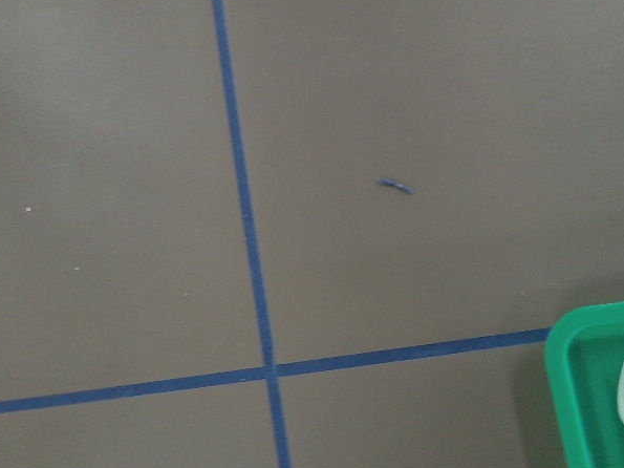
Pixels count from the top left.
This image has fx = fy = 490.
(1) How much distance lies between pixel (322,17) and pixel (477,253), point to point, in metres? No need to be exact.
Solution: 0.23 metres
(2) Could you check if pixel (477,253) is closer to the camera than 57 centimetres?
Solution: yes
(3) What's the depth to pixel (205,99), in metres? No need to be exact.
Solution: 0.40 metres
